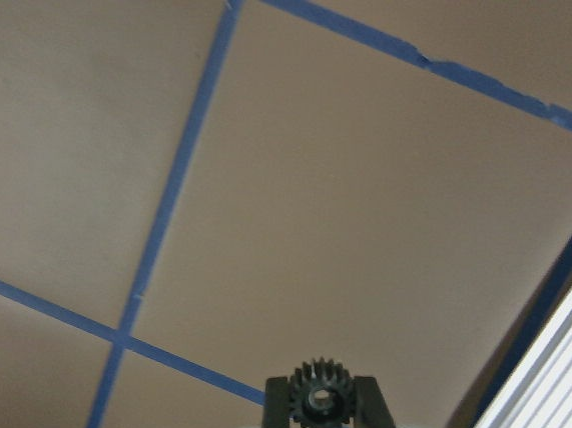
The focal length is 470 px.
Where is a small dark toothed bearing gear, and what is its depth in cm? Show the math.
Position in the image: (321, 387)
Edges: (291, 397), (353, 393)
Span in the image = sqrt((353 - 291)^2 + (397 - 393)^2) = 62 px
Actual span ≈ 1.9 cm
Depth = focal length * actual span / span in the image = 470 * 1.9 / 62 = 14.4 cm
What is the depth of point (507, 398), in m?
0.299
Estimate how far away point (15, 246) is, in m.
0.318
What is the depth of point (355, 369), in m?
0.311
